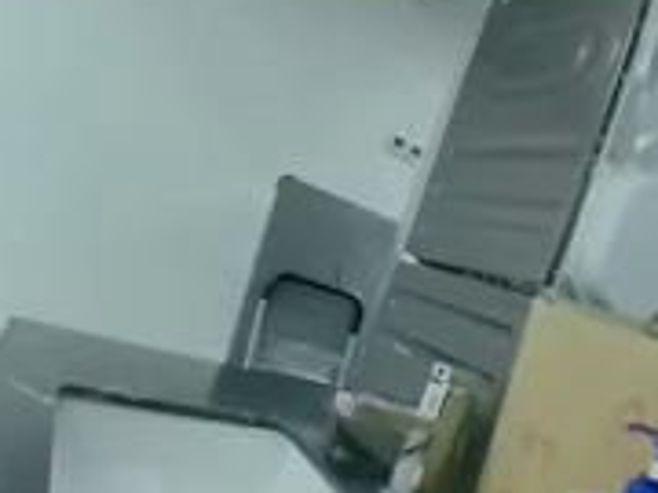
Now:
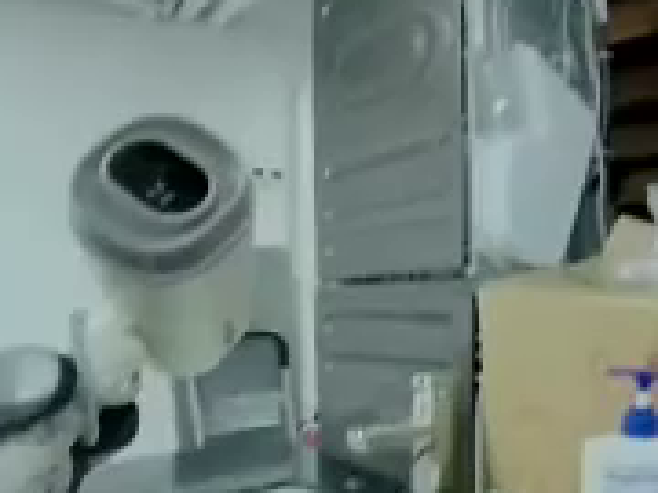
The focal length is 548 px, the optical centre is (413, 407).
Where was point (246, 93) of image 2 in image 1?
[415, 63]
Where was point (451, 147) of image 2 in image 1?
[576, 164]
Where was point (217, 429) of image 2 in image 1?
[269, 365]
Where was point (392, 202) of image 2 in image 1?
[500, 199]
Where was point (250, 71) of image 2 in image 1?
[426, 43]
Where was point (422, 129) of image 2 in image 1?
[554, 136]
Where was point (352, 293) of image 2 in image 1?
[428, 276]
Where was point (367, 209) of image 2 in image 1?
[473, 199]
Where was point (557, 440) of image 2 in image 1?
[551, 483]
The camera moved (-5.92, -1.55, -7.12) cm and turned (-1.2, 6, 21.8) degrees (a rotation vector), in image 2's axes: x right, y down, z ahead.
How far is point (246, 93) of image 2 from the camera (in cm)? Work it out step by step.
In image 1: (415, 63)
Lens distortion: too large to triangulate
Depth by eye ≈ 257.8 cm
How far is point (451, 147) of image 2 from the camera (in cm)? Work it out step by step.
In image 1: (576, 164)
Lens distortion: too large to triangulate
Depth by eye ≈ 96.8 cm
